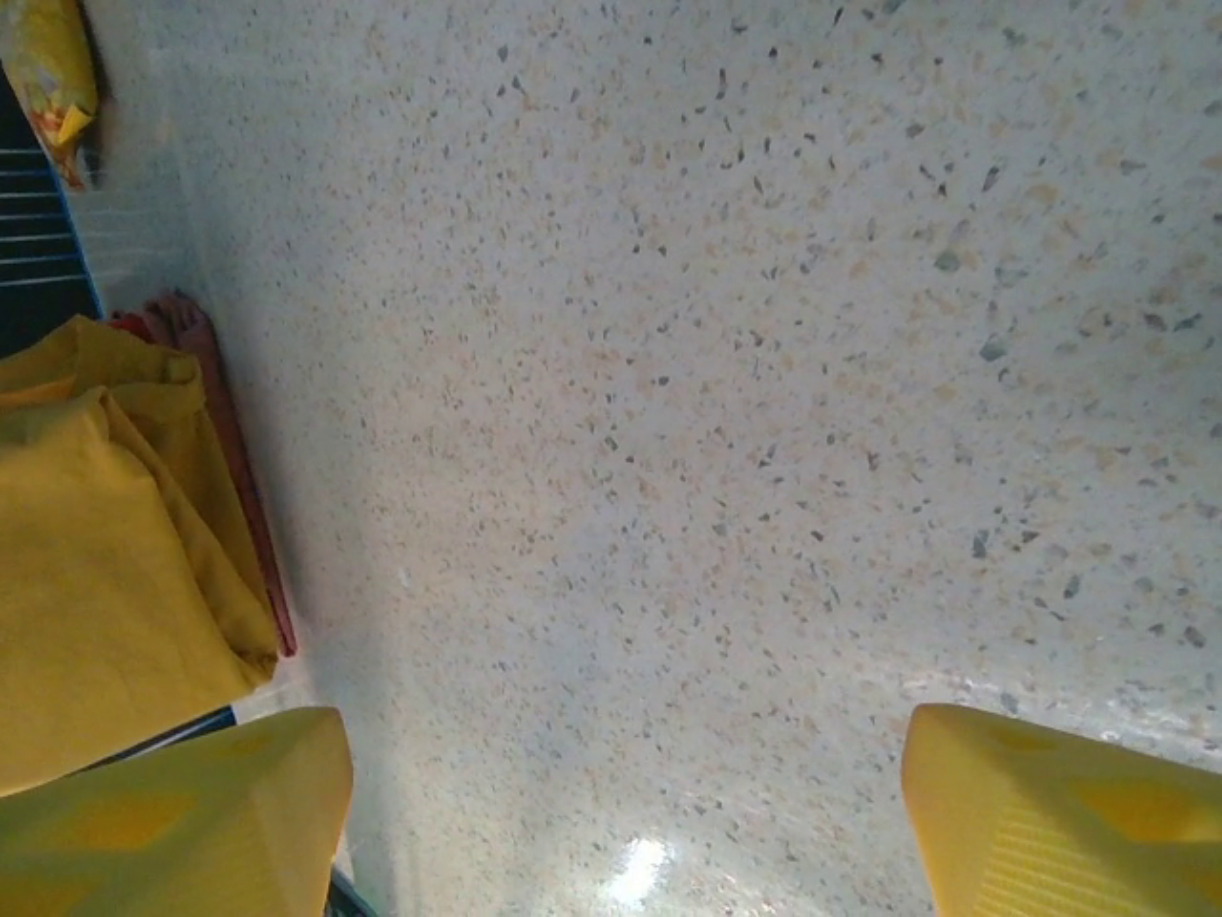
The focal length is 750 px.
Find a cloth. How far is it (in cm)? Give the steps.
Pixel: (138, 629)
Endpoints: (138, 341), (138, 740)
Apparent size = 740 - 341 = 399 px
True size ≈ 20.9 cm
Depth = focal length × true size / apparent size = 750 × 20.9 / 399 = 39.3 cm
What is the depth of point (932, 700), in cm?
15.4
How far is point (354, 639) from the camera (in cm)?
39.9
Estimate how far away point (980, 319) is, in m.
0.13
